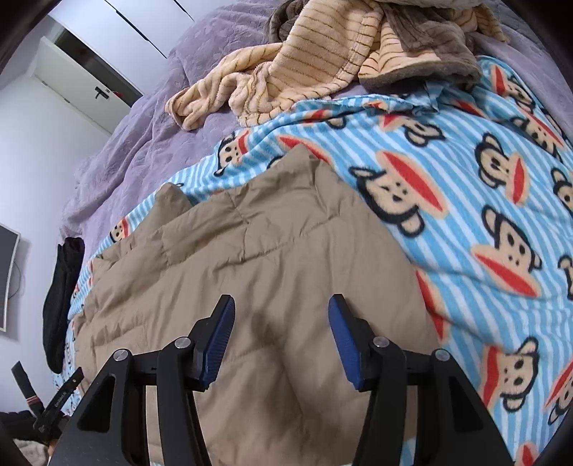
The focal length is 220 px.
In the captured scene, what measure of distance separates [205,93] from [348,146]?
0.316m

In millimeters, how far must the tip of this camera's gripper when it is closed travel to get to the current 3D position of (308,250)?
42

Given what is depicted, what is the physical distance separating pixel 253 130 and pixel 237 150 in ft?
0.114

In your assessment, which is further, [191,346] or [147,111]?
[147,111]

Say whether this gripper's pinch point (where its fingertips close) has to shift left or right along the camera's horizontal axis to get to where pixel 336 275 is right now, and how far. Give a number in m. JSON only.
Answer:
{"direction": "right", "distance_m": 0.034}

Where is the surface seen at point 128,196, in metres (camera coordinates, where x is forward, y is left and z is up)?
(0.386, 0.327, 0.103)

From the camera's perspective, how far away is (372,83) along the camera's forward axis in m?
0.204

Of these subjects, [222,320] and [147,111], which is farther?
[147,111]

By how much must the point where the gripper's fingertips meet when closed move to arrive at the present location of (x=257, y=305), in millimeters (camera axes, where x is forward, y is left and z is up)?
(9, 16, -2)

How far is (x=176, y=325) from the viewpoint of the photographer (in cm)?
15.4

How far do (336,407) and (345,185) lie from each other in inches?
5.99

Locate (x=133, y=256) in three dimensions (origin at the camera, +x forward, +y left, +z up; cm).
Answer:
(20.6, 16.3, -1.3)

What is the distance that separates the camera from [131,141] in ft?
1.515

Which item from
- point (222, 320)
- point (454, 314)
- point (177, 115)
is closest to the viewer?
point (222, 320)

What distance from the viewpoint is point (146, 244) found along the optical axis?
0.687 ft

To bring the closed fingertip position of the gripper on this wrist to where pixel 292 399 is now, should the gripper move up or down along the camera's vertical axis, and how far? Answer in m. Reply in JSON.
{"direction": "down", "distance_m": 0.056}

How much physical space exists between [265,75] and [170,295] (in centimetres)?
33.4

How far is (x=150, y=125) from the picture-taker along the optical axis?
1.467ft

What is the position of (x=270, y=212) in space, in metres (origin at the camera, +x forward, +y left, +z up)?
(0.179, 0.008, 0.027)

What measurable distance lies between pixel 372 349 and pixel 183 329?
0.137m

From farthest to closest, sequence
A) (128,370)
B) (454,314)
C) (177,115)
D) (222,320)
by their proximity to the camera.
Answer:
(177,115) → (454,314) → (222,320) → (128,370)

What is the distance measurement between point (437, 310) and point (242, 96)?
1.134 feet

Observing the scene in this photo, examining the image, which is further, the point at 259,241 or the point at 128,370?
the point at 259,241

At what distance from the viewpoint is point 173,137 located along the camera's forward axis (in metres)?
0.427

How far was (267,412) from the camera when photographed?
0.351 feet

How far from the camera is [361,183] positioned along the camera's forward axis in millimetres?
171

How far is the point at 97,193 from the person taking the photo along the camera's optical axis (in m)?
0.485
